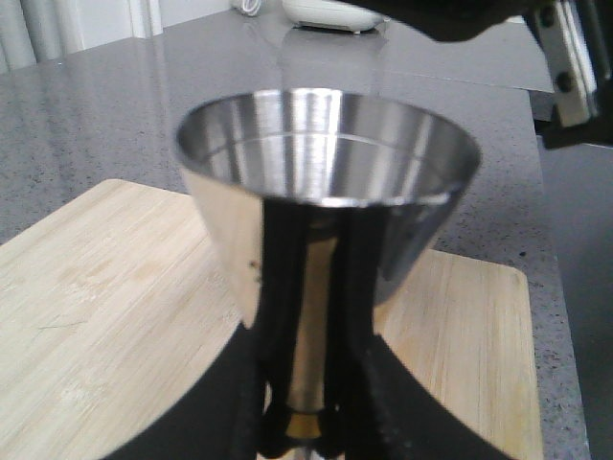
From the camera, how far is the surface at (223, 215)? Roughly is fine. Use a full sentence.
The scene depth at the surface at (223, 215) is 0.07 metres.
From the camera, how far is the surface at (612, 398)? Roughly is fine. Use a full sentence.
The surface at (612, 398) has a depth from the camera of 0.22 metres.
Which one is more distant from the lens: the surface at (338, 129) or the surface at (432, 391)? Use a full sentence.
Looking at the surface at (338, 129) and the surface at (432, 391), the one further back is the surface at (432, 391).
